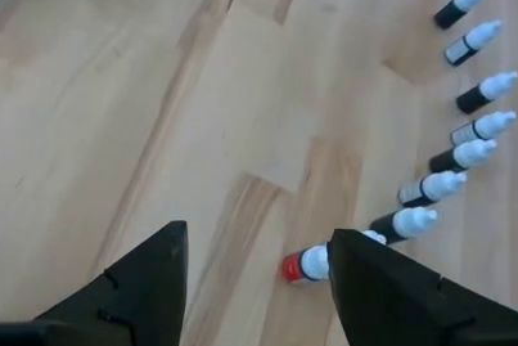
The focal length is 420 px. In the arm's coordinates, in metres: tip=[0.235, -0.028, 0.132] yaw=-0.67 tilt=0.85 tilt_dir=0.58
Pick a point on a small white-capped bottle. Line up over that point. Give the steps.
Small white-capped bottle: pixel (499, 82)
Where the gripper would land: (159, 304)
Gap right in the picture ≈ 0.243 m
Gap up in the picture ≈ 0.170 m
Picture right, in the arm's axes = (cos(yaw), sin(yaw)) = (cos(-0.67), sin(-0.67)) = (0.784, -0.621)
Picture up, in the arm's axes = (-sin(yaw), cos(yaw)) = (0.621, 0.784)
Move = gap right · picture right + gap up · picture up = 0.243 · (0.784, -0.621) + 0.170 · (0.621, 0.784) = (0.296, -0.018) m
Target = tip + move = (0.235, -0.028) + (0.296, -0.018) = (0.531, -0.046) m
Distance to move = √(0.296² + (-0.018)²) = 0.297 m
Lined up before the move (within 0.02 m)? 0.297 ≥ 0.02, so no
